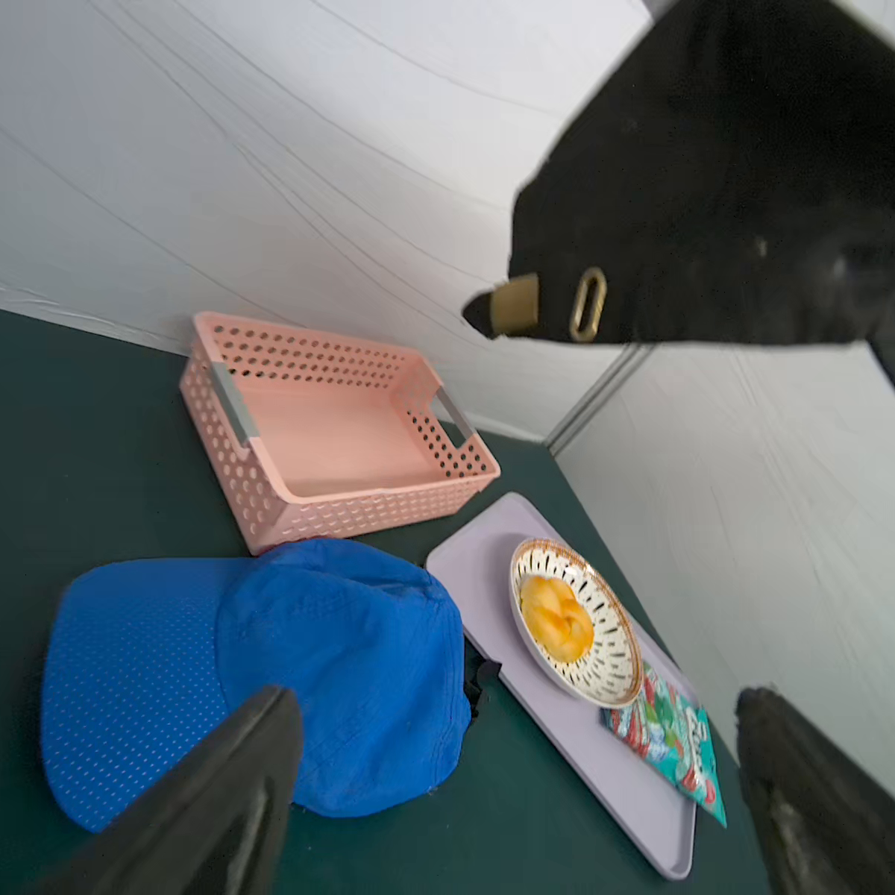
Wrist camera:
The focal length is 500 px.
Q: In the left-right direction, how far is the blue baseball cap located at (x=327, y=620) from the fingers? Answer in centimeters.
A: left by 12.5
Q: To center the gripper on the brim located at (x=133, y=700), go left or right?
A: left
Q: How much more must the gripper move forward for its fingers to be level with the brim located at (x=133, y=700)? Answer in centimeters.
A: 12.1
Q: Would the blue baseball cap located at (x=327, y=620) remain out ahead of the end effector after it moves 40 centimetres forward? (yes/no)
A: No
